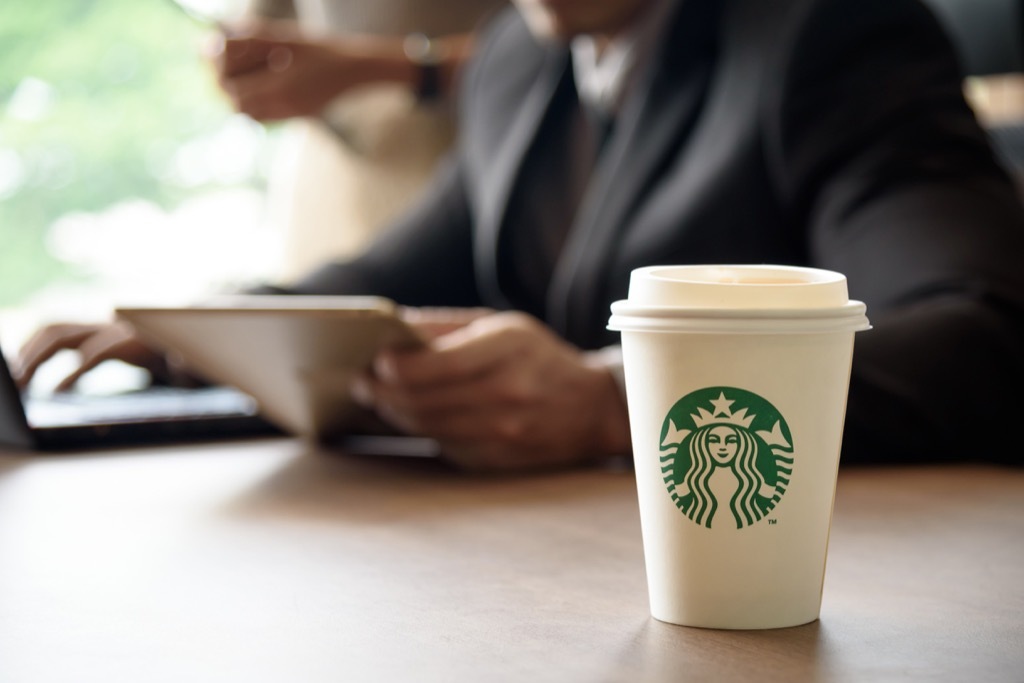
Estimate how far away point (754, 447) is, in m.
0.516
